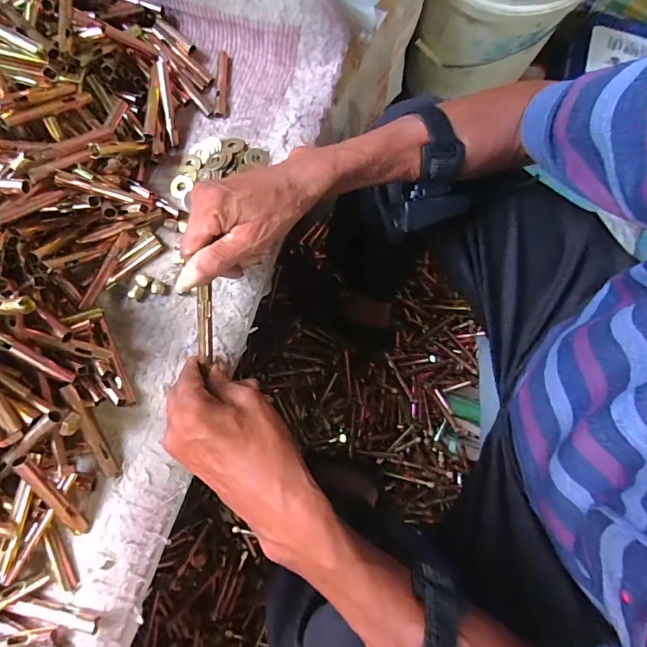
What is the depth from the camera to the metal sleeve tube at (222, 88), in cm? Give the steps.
Opposite edges: (224, 51), (220, 118)
True span parallel to the image plane: about 7.5 cm
Span in pixels = sqrt((224 - 220)^2 + (118 - 51)^2) = 67 px
Focal length: about 410 px
Depth = focal length * true span / span in pixels = 410 * 7.5 / 67 = 45.9 cm
